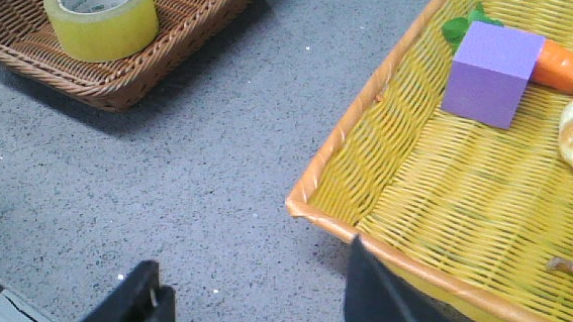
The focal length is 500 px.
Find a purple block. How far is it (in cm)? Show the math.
Position in the image: (495, 58)
Opposite edges: (473, 118), (507, 28)
Span in pixels = √((507 - 473)² + (118 - 28)²) = 96 px
True span ≈ 8.1 cm
Distance = focal length · true span / span in pixels = 500 · 8.1 / 96 = 42.2 cm
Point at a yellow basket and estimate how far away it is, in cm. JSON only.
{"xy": [459, 203], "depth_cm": 38.6}
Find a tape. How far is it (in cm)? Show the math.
Position in the image: (91, 27)
Opposite edges: (53, 25), (153, 3)
Span in pixels = √((153 - 53)² + (25 - 3)²) = 102 px
True span ≈ 10.3 cm
Distance = focal length · true span / span in pixels = 500 · 10.3 / 102 = 50.5 cm
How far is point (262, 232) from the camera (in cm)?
39.1
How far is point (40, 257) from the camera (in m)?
0.387
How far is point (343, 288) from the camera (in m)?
0.356
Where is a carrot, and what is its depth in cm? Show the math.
Position in the image: (554, 67)
Opposite edges: (551, 85), (564, 48)
Span in pixels = √((564 - 551)² + (85 - 48)²) = 39 px
True span ≈ 3.4 cm
Distance = focal length · true span / span in pixels = 500 · 3.4 / 39 = 43.6 cm
